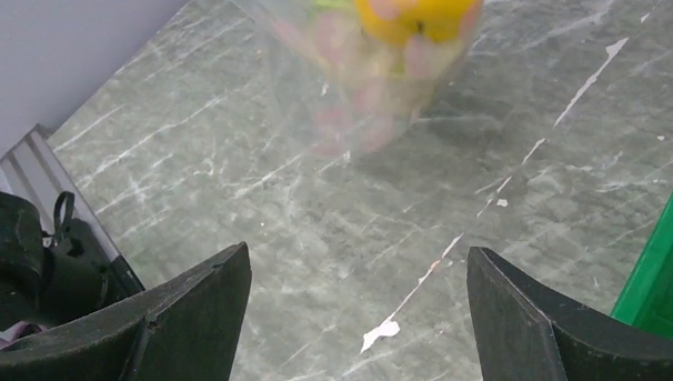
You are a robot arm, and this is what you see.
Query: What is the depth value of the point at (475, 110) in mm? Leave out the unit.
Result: 402
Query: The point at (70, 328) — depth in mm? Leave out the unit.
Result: 87
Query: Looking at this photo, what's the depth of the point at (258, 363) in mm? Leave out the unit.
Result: 378
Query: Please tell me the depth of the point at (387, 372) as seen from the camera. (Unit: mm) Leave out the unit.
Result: 334
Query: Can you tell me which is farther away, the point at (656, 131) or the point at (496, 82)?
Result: point at (496, 82)
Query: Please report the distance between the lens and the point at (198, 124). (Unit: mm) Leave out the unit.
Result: 535
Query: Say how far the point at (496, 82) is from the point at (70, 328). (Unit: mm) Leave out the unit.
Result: 386
